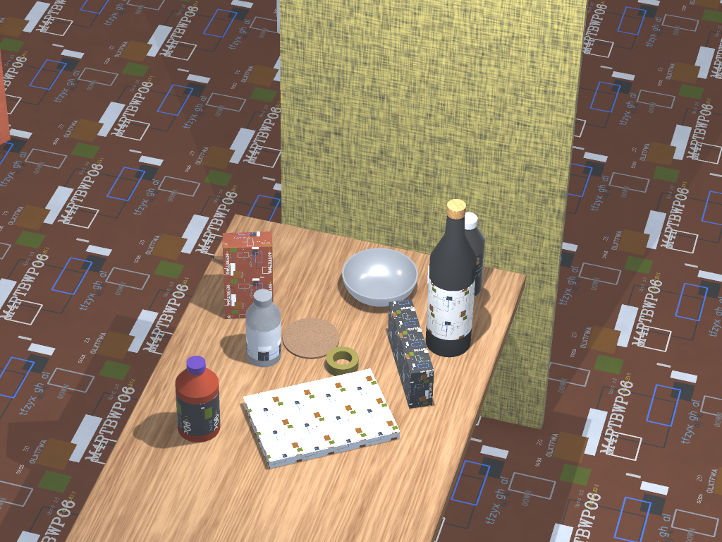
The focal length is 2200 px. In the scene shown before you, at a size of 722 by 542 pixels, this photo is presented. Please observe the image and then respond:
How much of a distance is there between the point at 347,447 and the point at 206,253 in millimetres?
1441

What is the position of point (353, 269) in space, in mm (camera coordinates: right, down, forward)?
(-13, -2, 3779)

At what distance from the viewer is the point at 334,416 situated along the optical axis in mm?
3529

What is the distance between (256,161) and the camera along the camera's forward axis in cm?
509.7

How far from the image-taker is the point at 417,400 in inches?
140.07

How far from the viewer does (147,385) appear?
3.60m

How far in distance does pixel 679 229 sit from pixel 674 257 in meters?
0.10

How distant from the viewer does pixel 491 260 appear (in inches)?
166.02

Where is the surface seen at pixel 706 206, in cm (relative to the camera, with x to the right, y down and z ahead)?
(78.9, -14.7, 500.8)

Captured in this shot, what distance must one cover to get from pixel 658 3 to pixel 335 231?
5.427 ft

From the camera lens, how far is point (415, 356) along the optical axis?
3.54 metres

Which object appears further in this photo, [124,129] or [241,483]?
[124,129]

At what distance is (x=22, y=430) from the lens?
4.45 meters

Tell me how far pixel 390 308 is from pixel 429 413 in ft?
0.63

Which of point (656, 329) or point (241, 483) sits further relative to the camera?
point (656, 329)

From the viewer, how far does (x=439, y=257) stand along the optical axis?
11.594ft

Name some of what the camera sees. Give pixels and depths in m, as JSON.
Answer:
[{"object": "bowl", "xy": [379, 276], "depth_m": 3.795}, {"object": "bottle", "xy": [451, 288], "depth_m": 3.552}]

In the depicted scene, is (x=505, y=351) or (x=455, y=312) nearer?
(x=455, y=312)
